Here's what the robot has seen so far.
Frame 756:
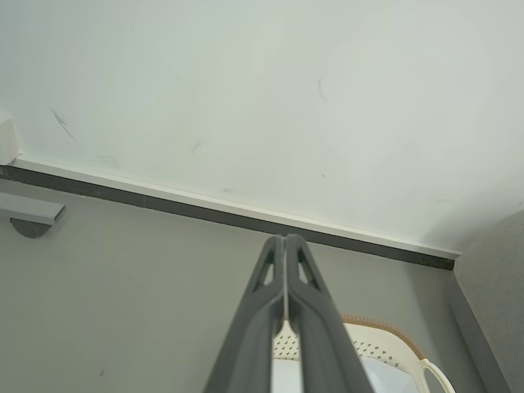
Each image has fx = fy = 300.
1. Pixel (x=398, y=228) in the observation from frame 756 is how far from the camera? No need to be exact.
I'd estimate 75 centimetres.
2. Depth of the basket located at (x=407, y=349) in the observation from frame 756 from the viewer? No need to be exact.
44 centimetres.
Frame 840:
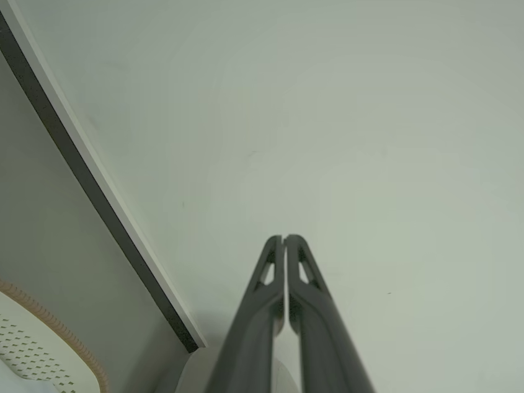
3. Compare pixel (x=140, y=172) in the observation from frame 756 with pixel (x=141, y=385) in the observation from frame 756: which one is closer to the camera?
It's pixel (x=141, y=385) in the observation from frame 756.
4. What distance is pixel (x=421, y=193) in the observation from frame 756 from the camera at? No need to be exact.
Around 69 centimetres.
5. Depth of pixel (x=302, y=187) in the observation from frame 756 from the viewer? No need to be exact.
Somewhere near 69 centimetres.
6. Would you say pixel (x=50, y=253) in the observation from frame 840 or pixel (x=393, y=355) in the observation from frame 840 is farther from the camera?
pixel (x=393, y=355) in the observation from frame 840
